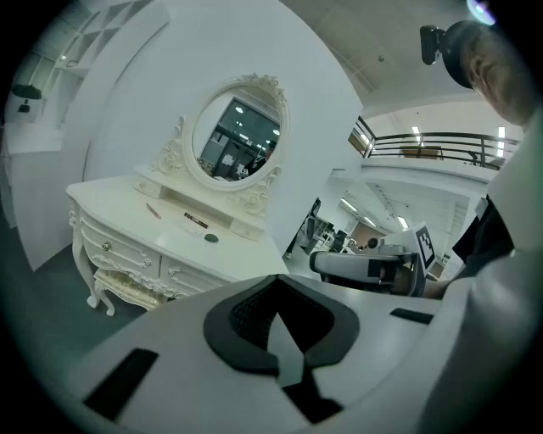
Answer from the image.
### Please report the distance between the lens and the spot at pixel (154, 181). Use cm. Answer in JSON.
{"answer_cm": 45.7}

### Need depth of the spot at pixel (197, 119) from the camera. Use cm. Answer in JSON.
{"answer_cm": 52.9}

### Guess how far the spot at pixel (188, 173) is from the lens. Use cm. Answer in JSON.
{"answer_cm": 59.5}

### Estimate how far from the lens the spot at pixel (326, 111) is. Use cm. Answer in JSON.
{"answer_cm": 66.6}

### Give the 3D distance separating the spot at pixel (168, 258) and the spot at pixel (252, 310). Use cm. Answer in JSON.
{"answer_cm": 39.4}

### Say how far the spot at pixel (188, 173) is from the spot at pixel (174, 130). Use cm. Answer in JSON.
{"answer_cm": 24.8}

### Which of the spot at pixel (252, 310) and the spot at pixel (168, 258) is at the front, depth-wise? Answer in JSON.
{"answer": "spot at pixel (252, 310)"}

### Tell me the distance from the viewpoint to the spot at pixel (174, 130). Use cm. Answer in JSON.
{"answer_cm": 50.2}

